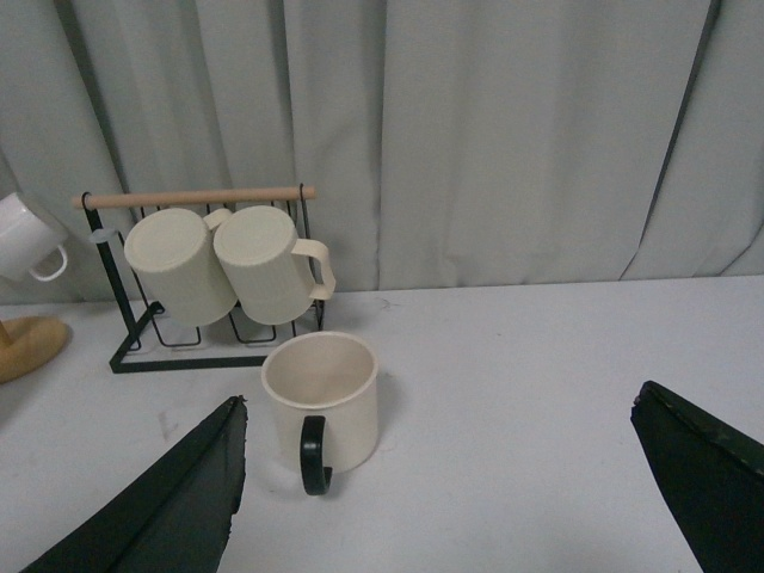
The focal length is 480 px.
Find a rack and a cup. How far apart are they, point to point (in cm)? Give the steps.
Rack: at (295, 197), depth ~ 47.8 cm
Cup: at (319, 376), depth ~ 44.6 cm
Gap in the image plane ~ 17.7 cm
Depth gap = 47.8 - 44.6 = 3.2 cm
Total distance = sqrt(gap in the image plane**2 + depth gap**2) = sqrt(17.7**2 + 3.2**2) = 18.0 cm
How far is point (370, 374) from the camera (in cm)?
39.0
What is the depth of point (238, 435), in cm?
9.4
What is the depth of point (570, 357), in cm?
51.5
